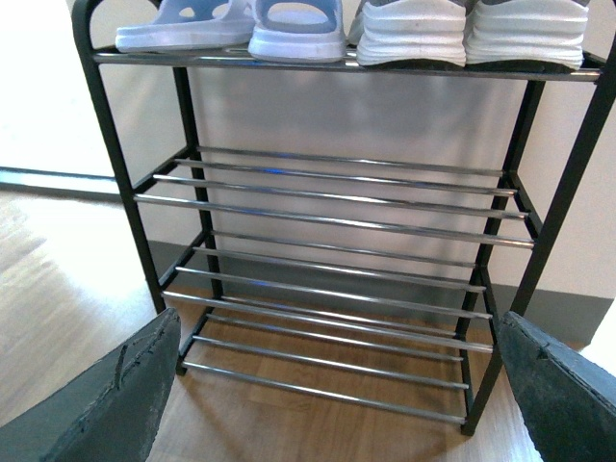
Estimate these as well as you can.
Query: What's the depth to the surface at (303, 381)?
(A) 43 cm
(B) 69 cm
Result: B
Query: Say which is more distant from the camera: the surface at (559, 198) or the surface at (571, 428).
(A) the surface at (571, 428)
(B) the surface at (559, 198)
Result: B
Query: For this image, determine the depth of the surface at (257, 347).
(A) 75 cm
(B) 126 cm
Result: A
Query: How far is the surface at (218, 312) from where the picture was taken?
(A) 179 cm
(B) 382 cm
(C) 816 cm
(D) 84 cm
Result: D
